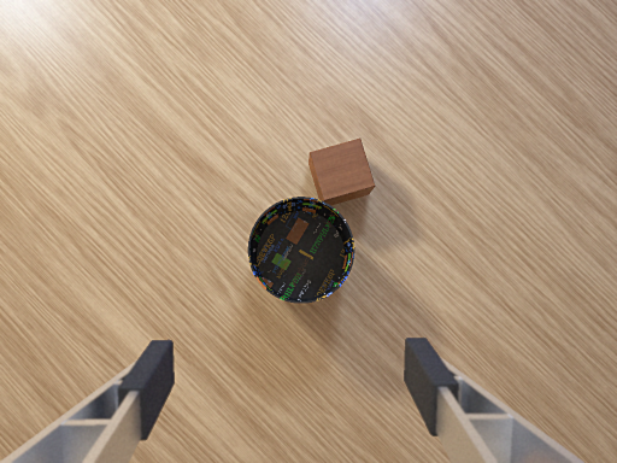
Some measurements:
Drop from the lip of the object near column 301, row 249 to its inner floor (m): 0.053
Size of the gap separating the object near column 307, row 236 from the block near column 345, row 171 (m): 0.005
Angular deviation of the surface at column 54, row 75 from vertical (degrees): 90
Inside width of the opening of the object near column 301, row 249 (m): 0.067
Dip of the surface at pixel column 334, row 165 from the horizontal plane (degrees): 0
